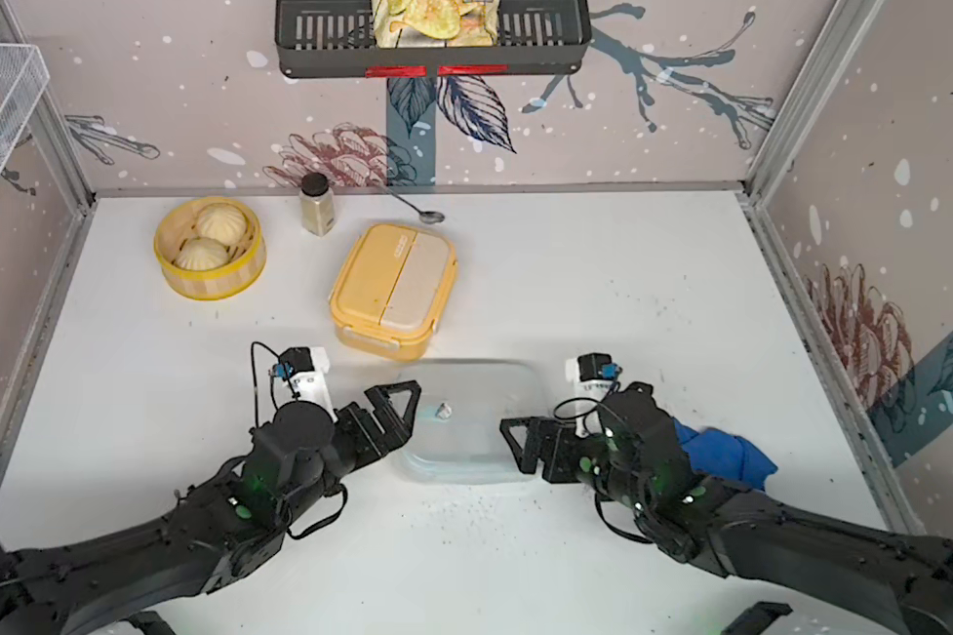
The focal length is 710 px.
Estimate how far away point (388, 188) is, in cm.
126.9
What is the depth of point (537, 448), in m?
0.789
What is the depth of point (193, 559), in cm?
56.5
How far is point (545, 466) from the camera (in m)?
0.781
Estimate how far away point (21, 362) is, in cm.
108.3
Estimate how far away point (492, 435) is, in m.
0.934
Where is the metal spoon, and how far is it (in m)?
(429, 216), 1.182 m
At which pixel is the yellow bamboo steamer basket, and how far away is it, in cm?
(206, 248), 108.0 cm
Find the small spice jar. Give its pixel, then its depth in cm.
(316, 197), 111.0 cm
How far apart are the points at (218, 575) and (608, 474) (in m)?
0.400
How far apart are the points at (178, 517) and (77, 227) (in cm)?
81.3
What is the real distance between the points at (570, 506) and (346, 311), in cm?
38.0
